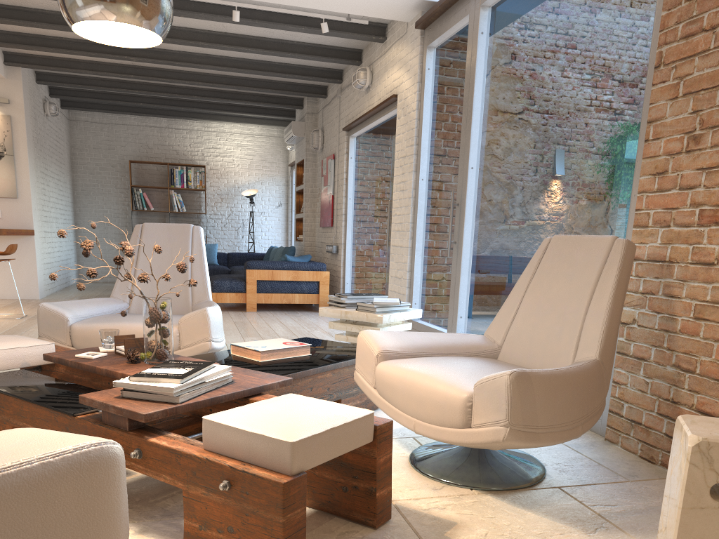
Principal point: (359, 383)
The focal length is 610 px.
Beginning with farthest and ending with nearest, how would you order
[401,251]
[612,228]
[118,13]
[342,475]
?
[401,251], [612,228], [342,475], [118,13]

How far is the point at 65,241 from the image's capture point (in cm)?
1024

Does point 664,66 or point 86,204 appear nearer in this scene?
point 664,66

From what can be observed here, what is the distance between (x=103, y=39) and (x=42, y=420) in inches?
51.2

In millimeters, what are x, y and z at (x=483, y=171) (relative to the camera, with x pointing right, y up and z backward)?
(896, 1534, -4427)

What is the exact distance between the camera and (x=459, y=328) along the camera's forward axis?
4.80m

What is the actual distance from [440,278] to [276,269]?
313 cm

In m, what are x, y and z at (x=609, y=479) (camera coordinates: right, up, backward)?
(1.04, -0.40, -2.54)

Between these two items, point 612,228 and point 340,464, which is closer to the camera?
point 340,464

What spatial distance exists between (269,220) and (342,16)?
641cm

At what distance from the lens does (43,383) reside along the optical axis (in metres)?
2.49

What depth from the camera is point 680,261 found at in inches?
101

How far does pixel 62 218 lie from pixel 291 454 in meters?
10.0

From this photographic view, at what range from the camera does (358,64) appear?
23.0ft

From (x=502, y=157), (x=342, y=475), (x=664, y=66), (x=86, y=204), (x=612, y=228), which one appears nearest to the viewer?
(x=342, y=475)

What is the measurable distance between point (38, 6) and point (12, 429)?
21.0 feet

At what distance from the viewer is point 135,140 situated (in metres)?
11.2

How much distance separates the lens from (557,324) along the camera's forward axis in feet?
8.71

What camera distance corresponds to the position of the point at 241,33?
652 centimetres

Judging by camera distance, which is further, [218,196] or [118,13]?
[218,196]

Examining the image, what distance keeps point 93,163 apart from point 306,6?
733 centimetres

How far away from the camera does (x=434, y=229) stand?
17.4 ft

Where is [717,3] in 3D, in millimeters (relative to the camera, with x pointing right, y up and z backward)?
(1376, 1461, -2355)
